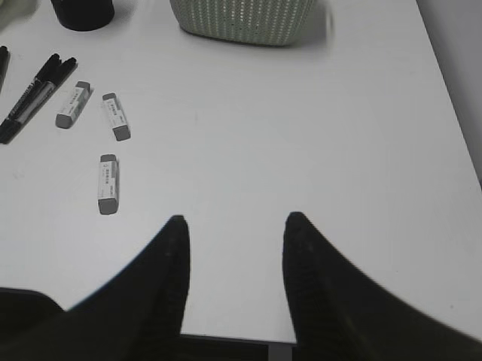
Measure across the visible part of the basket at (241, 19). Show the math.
Actual size ~ 16.6 cm
Edges: (178, 23), (308, 23)
Apparent size = 308 - 178 = 130 px
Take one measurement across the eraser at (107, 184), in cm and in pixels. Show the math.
Actual size ~ 1.9 cm
Edges: (98, 184), (118, 184)
Apparent size = 118 - 98 = 20 px
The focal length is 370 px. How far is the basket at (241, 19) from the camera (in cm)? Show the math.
Depth = focal length * actual size / apparent size = 370 * 16.6 / 130 = 47.2 cm
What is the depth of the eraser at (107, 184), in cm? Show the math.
Depth = focal length * actual size / apparent size = 370 * 1.9 / 20 = 35.1 cm
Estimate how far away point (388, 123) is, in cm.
43.1
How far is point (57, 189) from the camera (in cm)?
35.6
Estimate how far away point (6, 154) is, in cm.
37.4
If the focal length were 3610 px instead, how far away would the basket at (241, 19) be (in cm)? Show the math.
Depth = focal length * actual size / apparent size = 3610 * 16.6 / 130 = 461.0 cm
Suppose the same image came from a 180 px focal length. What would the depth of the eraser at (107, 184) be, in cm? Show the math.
Depth = focal length * actual size / apparent size = 180 * 1.9 / 20 = 17.1 cm
